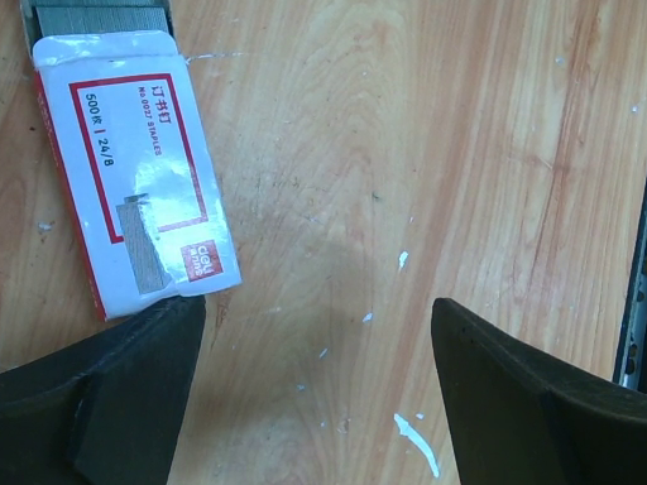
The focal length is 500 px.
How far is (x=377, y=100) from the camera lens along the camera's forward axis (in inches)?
7.24

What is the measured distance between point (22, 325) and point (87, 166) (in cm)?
4.7

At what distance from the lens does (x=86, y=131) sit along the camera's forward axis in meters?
0.13

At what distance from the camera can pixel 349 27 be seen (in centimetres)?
17.9

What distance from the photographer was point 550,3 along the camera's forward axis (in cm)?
22.8

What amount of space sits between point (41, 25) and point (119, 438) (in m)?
0.10

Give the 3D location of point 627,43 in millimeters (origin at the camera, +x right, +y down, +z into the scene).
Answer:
(156, -102, 253)

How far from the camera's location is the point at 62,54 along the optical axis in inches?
4.96

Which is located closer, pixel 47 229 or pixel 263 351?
pixel 47 229

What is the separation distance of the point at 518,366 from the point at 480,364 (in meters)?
0.01

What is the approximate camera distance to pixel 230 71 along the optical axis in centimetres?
15.9

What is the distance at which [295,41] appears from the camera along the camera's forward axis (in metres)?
0.17

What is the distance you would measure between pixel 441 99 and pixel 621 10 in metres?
0.13

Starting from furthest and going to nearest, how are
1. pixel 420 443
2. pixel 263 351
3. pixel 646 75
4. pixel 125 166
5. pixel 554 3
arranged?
pixel 646 75, pixel 554 3, pixel 420 443, pixel 263 351, pixel 125 166

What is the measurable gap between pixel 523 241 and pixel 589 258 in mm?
45

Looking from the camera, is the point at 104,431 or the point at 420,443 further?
the point at 420,443

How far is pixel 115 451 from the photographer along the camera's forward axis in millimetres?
92

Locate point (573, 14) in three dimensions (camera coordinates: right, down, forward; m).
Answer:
(0.119, -0.109, 0.235)

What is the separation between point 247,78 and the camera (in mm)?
161

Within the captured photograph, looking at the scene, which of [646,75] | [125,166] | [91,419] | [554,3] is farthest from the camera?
[646,75]

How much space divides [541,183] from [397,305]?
0.09m

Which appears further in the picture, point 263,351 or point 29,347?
point 263,351

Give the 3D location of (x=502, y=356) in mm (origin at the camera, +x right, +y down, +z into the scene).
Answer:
(35, 22, 96)
